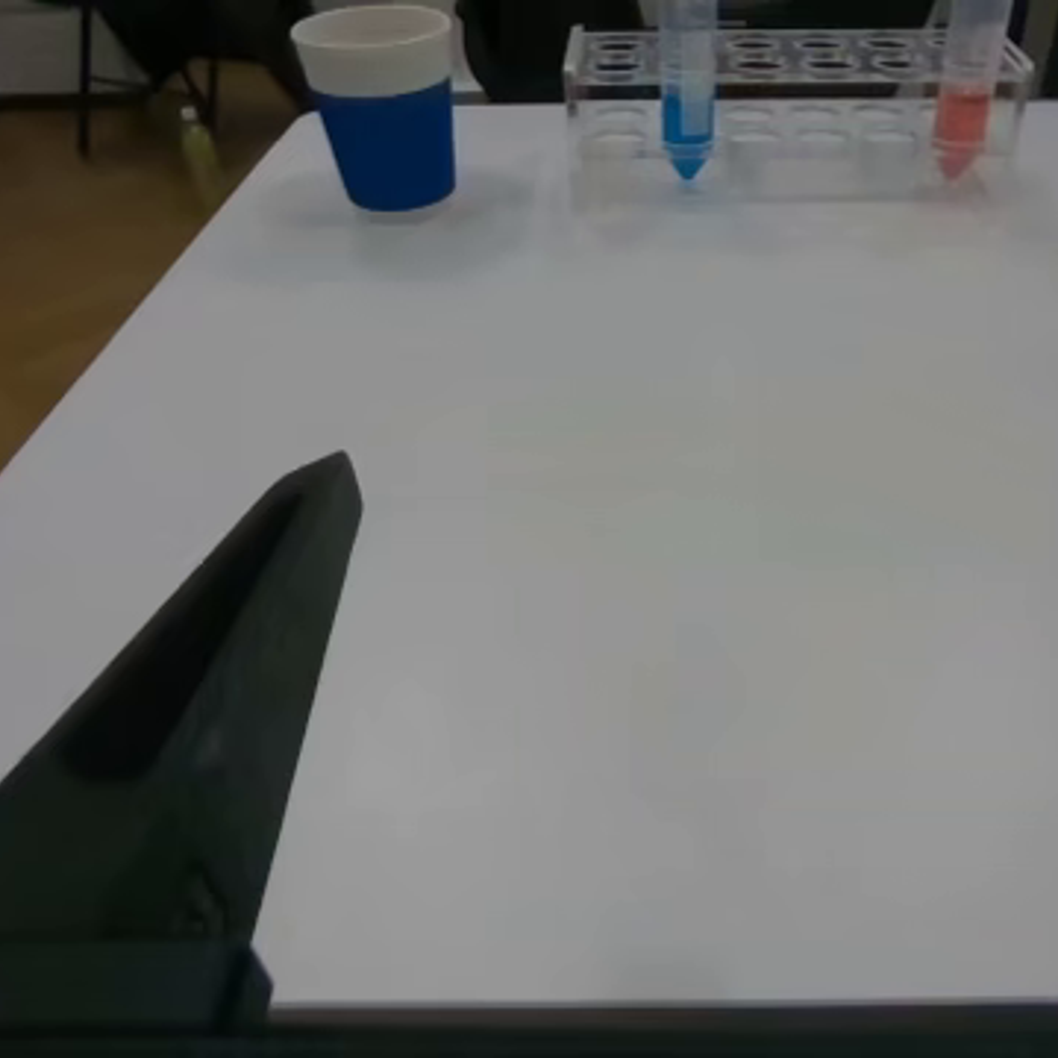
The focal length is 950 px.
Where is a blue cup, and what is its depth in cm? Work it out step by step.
Pixel: (374, 48)
Edge pixels: (317, 110), (449, 107)
Size in pixels = √((449 - 317)² + (110 - 107)²) = 132 px
Physical size ≈ 6.4 cm
Depth = focal length × physical size / size in pixels = 950 × 6.4 / 132 = 46.1 cm
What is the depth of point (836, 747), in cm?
26.2
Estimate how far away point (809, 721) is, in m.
0.269
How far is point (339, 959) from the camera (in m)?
0.221
